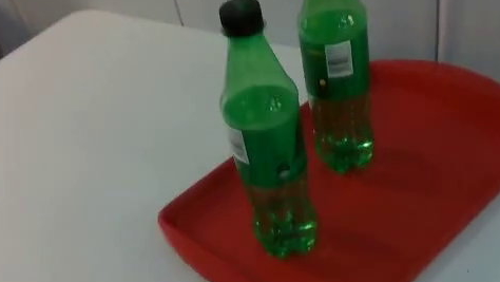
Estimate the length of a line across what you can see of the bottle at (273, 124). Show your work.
Actual size ≈ 5.7 cm
Edges: (229, 135), (300, 118)
Apparent size = √((300 − 229)² + (135 − 118)²) = 73 px
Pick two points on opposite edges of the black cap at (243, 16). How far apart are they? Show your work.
Actual size ≈ 2.8 cm
Edges: (222, 22), (261, 12)
Apparent size = √((261 − 222)² + (22 − 12)²) = 40 px
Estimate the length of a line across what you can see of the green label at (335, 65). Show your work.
Actual size ≈ 5.9 cm
Edges: (304, 69), (368, 62)
Apparent size = √((368 − 304)² + (69 − 62)²) = 64 px
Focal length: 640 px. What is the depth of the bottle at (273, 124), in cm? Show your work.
Distance = focal length × actual size ÷ apparent size = 640 × 5.7 ÷ 73 = 50.0 cm
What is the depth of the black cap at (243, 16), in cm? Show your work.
Distance = focal length × actual size ÷ apparent size = 640 × 2.8 ÷ 40 = 44.8 cm
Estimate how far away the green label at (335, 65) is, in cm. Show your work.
Distance = focal length × actual size ÷ apparent size = 640 × 5.9 ÷ 64 = 59.0 cm
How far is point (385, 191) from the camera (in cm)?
64.3
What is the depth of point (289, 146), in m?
0.507
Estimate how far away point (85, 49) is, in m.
0.944
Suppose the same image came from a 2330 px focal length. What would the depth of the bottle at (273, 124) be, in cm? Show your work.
Distance = focal length × actual size ÷ apparent size = 2330 × 5.7 ÷ 73 = 181.9 cm
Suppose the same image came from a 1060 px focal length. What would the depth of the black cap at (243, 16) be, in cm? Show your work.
Distance = focal length × actual size ÷ apparent size = 1060 × 2.8 ÷ 40 = 74.2 cm
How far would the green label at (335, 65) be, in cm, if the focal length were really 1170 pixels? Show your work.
Distance = focal length × actual size ÷ apparent size = 1170 × 5.9 ÷ 64 = 107.9 cm
